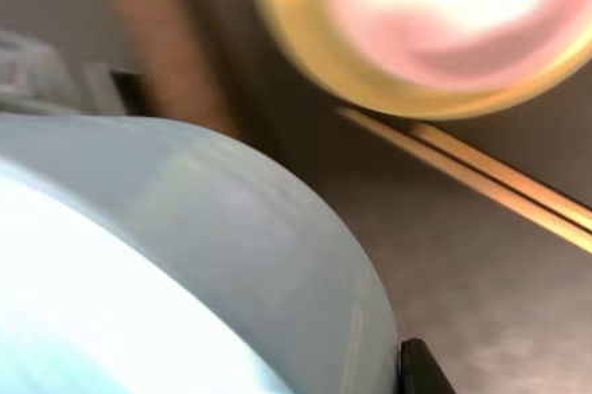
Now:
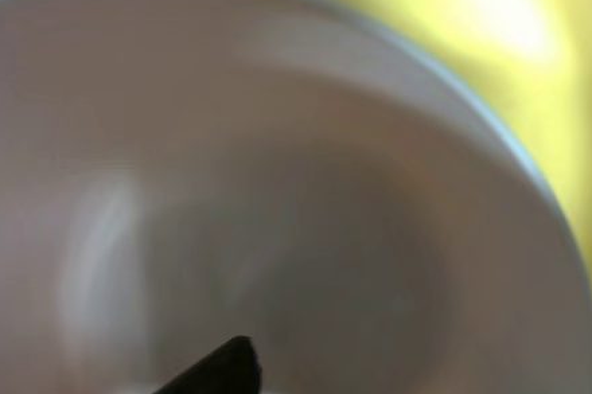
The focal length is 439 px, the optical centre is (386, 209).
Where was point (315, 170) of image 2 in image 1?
out of view
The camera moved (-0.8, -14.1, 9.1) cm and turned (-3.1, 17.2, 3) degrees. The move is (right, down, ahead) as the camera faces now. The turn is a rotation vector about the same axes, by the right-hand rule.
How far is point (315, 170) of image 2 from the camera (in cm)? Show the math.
Match in image 1: out of view, so can't triangulate
Estimated depth ≈ 10.6 cm
